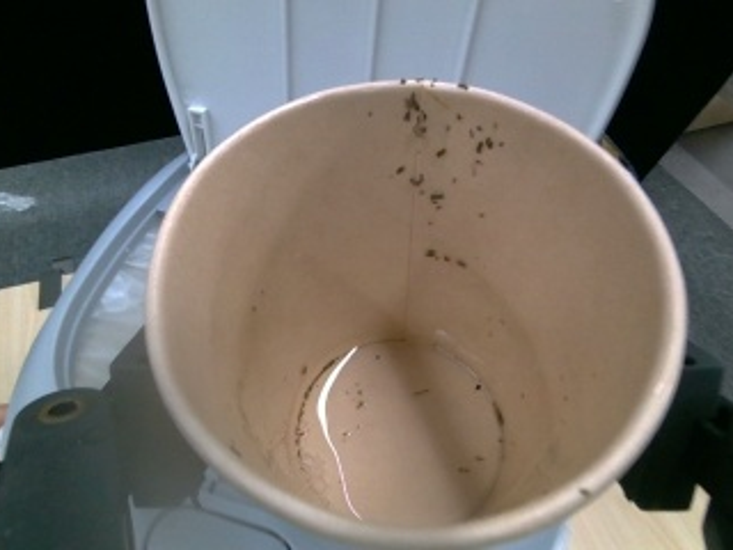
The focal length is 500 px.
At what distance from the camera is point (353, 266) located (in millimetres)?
130

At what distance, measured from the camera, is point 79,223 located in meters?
1.382

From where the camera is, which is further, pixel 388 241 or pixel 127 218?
pixel 127 218

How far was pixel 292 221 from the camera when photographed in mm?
100

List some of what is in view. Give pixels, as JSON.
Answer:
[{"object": "cup", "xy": [411, 285]}]

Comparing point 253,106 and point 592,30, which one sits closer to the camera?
point 592,30

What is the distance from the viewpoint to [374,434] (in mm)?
149

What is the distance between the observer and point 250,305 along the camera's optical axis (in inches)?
3.90

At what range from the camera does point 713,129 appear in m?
1.750

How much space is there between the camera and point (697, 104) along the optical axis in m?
1.137

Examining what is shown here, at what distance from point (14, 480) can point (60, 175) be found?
1.724 metres

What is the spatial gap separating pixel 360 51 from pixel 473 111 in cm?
10.7

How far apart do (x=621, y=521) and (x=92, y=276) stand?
396 mm

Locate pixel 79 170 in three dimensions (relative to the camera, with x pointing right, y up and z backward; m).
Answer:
(-0.891, 0.323, -1.495)

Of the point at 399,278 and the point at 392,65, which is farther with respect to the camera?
the point at 392,65

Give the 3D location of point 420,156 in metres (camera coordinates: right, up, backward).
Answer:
(0.010, 0.023, -0.097)

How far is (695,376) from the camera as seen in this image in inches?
2.77

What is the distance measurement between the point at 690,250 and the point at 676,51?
559 millimetres
